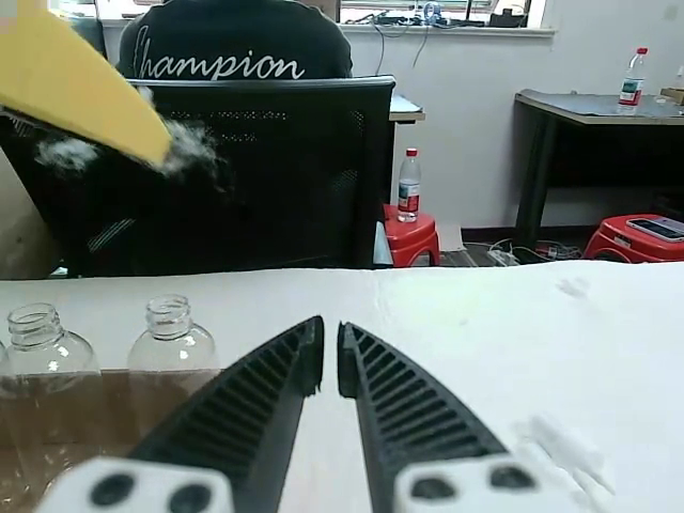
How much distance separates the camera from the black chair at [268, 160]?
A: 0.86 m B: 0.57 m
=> B: 0.57 m
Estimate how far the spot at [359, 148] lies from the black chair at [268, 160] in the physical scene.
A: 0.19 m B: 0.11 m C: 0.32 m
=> B: 0.11 m
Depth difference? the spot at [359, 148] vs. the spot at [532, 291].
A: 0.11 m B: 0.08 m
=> A: 0.11 m
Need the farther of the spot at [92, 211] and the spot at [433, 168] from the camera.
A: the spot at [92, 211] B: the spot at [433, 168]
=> B: the spot at [433, 168]
